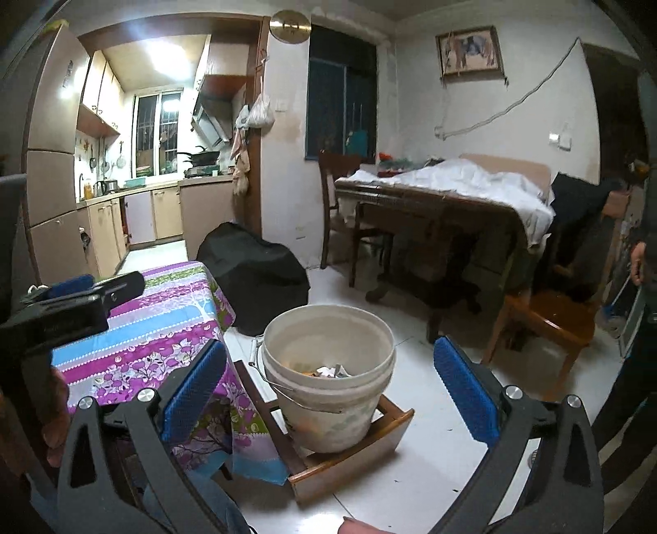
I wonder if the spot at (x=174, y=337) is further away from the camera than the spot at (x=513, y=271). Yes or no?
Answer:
no
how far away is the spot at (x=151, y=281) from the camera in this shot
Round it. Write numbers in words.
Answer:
fifty-eight centimetres
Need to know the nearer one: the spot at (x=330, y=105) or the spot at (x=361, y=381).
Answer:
the spot at (x=361, y=381)
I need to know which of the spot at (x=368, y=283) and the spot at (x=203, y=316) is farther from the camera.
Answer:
the spot at (x=368, y=283)
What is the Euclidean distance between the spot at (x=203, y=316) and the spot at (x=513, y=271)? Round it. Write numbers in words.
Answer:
one hundred forty-nine centimetres
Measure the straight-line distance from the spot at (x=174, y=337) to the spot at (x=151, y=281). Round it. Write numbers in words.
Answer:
thirty-two centimetres
